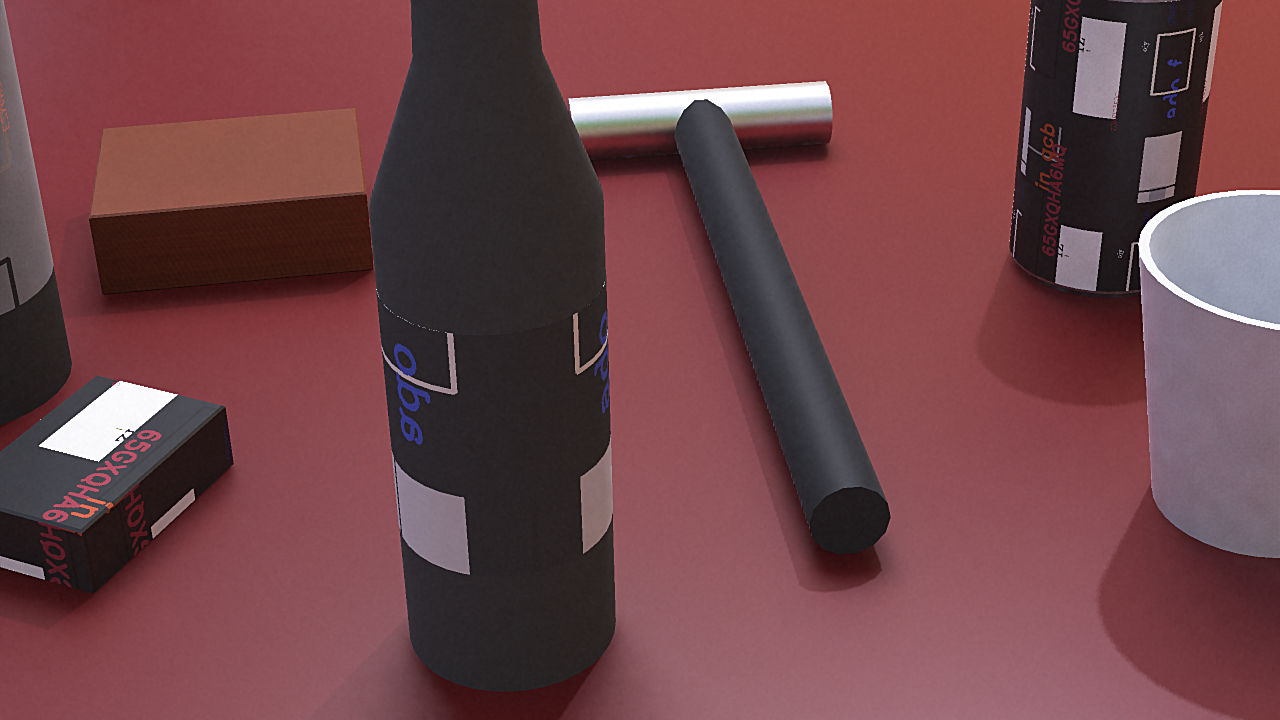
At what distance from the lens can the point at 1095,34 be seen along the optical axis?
0.691 metres

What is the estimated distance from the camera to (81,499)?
0.602 meters

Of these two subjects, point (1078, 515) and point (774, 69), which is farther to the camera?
point (774, 69)

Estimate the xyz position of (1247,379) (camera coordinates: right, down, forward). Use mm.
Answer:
(172, 6, 568)

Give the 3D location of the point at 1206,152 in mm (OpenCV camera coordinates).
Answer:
(240, -88, 850)

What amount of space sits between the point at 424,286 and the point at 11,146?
8.74 inches

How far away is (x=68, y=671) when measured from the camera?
57.0 centimetres

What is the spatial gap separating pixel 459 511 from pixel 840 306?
0.828 ft

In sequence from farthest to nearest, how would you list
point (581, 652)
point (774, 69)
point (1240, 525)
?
point (774, 69) > point (1240, 525) > point (581, 652)

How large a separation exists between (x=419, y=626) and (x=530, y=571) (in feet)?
0.147

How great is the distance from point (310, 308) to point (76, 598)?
0.590 feet

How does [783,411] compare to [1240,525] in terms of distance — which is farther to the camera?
[783,411]

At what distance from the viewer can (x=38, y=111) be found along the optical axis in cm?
90.7

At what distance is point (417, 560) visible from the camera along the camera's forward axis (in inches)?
21.65

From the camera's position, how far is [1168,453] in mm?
609

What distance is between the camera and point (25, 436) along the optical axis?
2.074 ft

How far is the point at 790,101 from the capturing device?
2.773 feet
